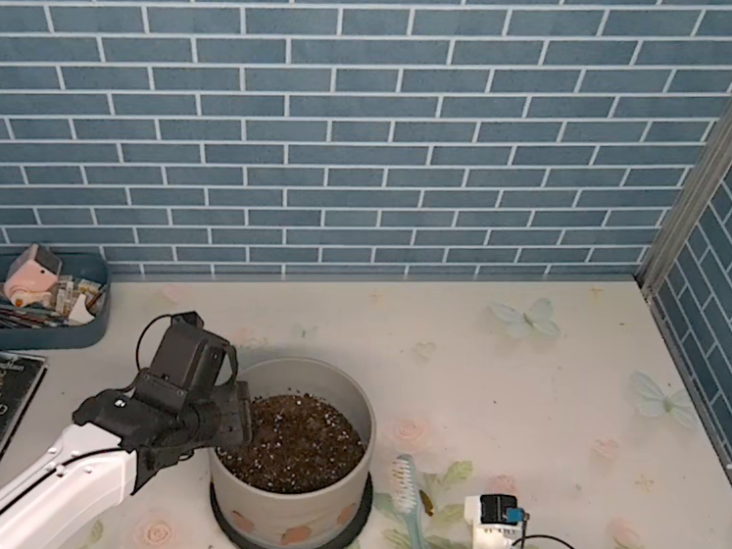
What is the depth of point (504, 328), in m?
1.171
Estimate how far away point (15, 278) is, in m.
1.142
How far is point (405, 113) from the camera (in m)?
1.025
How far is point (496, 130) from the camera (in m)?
1.049
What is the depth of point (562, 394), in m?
1.099
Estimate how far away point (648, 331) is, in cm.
118.8
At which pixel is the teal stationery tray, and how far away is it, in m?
(3, 303), 1.150 m
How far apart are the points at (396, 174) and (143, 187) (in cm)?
39.1
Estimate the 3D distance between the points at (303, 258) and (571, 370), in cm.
47.2
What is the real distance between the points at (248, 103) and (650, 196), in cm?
65.1
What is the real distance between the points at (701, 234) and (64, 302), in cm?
101.8
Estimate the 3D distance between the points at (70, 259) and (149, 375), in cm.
60.1
